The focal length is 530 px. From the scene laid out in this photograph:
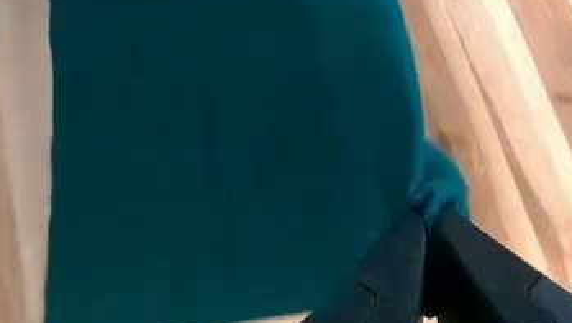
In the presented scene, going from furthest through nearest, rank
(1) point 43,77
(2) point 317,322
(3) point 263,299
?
1. (1) point 43,77
2. (3) point 263,299
3. (2) point 317,322

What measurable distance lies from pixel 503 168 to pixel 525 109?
4.4 centimetres

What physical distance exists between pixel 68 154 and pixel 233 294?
0.14m

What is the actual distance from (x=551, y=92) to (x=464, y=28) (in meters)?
0.07

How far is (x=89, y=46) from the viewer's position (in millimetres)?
367

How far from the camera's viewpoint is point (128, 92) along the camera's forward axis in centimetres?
35.3

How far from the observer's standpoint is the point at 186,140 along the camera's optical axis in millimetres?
337

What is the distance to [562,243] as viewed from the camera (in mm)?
310

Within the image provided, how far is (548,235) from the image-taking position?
0.31 metres

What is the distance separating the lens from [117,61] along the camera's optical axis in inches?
14.13

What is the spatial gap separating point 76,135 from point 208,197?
0.10 metres

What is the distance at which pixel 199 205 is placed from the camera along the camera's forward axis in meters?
0.33

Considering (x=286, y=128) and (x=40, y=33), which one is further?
(x=40, y=33)

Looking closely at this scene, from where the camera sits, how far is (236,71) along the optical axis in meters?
0.33

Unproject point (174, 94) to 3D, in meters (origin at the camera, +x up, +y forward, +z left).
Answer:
(0.042, 0.344, 0.067)

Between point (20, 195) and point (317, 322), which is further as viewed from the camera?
point (20, 195)

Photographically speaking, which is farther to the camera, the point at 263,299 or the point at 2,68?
the point at 2,68

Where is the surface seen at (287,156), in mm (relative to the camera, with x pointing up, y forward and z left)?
(3, 318, -2)

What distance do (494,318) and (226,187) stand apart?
27.0 cm

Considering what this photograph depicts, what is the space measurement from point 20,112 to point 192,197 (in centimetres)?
14.1

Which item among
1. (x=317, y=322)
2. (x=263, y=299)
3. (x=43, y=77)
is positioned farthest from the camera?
(x=43, y=77)

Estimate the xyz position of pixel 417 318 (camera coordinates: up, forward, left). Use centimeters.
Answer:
(-1.9, 6.2, -1.6)

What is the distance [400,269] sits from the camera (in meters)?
0.07
